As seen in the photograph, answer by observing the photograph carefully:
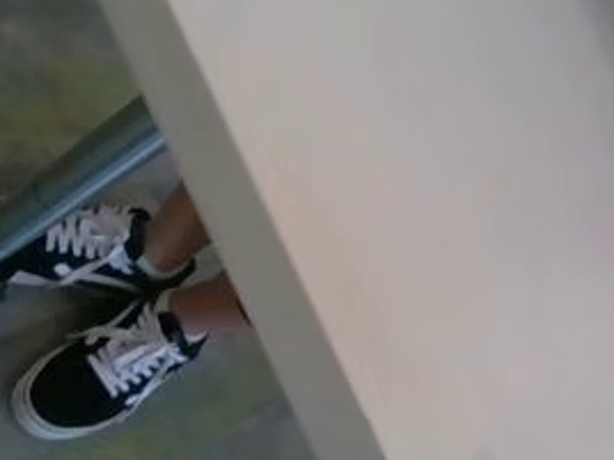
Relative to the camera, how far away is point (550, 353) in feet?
0.786

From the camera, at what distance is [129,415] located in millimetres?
1099

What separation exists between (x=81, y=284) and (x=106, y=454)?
0.201 metres

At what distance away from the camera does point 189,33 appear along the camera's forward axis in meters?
0.171

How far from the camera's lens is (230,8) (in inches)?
7.28

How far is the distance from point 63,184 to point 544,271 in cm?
30.3

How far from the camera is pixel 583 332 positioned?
26.1 centimetres

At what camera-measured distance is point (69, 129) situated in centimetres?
120.5

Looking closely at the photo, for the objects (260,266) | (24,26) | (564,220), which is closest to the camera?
(260,266)

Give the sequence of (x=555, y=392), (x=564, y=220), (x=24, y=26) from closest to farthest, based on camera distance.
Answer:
(x=555, y=392)
(x=564, y=220)
(x=24, y=26)

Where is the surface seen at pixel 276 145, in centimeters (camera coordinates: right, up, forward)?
(-0.6, 1.6, 17.8)

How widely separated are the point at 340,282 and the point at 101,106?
1.131 metres

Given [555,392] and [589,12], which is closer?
[555,392]

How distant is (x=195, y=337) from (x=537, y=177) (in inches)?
32.84

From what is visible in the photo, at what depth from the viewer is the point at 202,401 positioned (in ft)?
3.899

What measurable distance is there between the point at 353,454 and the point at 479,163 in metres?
0.106

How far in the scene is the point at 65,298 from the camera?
1.098 meters

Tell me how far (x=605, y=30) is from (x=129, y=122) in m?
0.228

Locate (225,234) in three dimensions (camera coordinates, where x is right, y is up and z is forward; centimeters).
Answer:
(-1.5, -0.1, 17.4)

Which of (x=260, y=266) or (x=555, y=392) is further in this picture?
(x=555, y=392)

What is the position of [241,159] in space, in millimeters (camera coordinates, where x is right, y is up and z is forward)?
(-12, 13, 169)

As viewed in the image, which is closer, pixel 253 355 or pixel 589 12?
pixel 589 12

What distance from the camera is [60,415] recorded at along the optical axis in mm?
973
